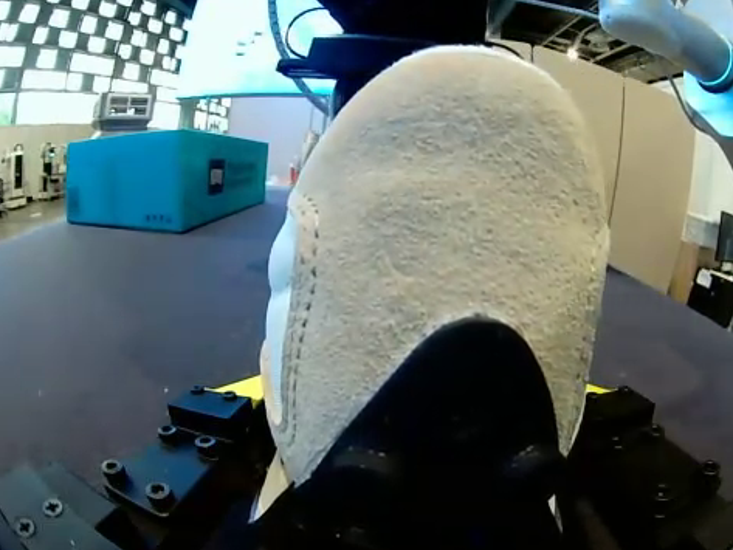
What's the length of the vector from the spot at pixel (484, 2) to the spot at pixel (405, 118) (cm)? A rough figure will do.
8 cm
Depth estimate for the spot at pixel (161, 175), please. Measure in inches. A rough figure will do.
15 in
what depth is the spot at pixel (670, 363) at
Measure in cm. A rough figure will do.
15 cm
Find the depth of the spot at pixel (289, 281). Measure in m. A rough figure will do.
0.06 m
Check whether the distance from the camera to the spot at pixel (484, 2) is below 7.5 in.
Yes
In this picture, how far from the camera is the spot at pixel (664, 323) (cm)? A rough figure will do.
21 cm
